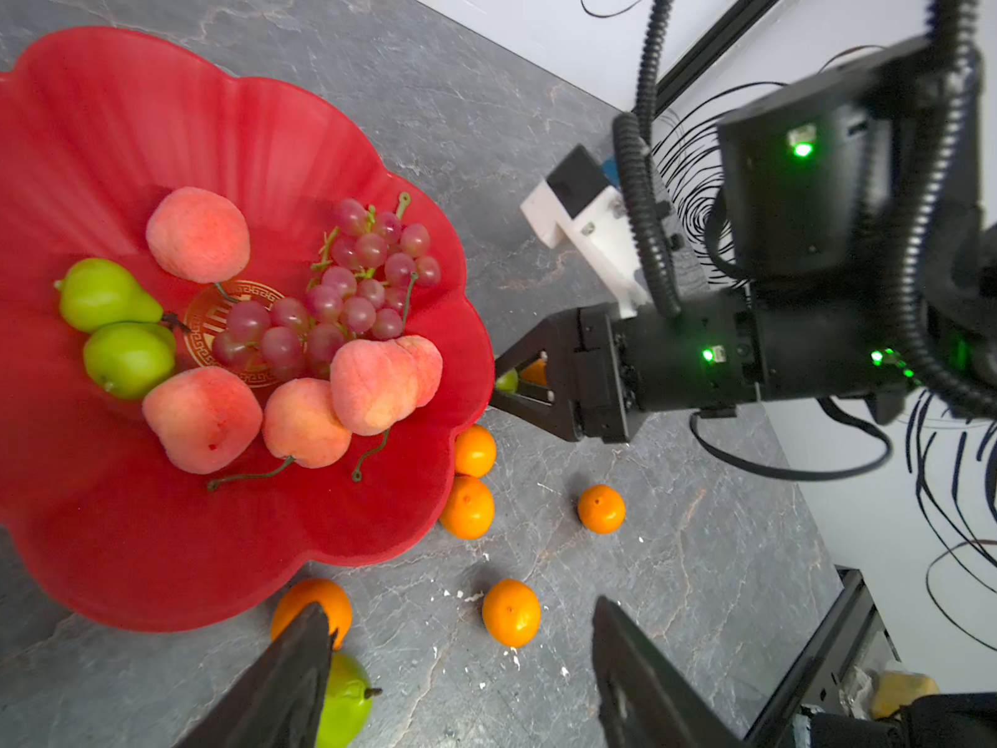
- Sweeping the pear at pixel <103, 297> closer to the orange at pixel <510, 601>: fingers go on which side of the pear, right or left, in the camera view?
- Left.
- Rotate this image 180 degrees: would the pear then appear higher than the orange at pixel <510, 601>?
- No.
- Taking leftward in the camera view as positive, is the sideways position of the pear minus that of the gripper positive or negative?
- Positive.
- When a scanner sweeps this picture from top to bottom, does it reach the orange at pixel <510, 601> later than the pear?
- Yes.
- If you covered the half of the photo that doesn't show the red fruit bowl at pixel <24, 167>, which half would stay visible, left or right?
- Left.
